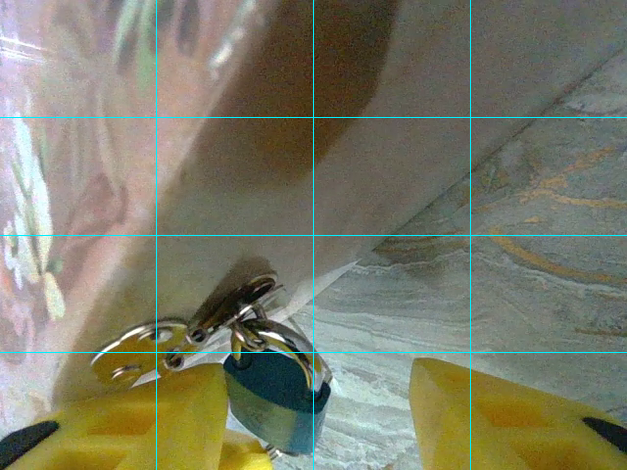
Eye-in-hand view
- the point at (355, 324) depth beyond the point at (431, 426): 49mm
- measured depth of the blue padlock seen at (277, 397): 87mm
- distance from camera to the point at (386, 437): 126mm
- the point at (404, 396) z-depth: 120mm
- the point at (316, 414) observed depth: 87mm
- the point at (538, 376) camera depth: 94mm
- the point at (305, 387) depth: 89mm
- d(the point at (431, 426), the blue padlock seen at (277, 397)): 34mm
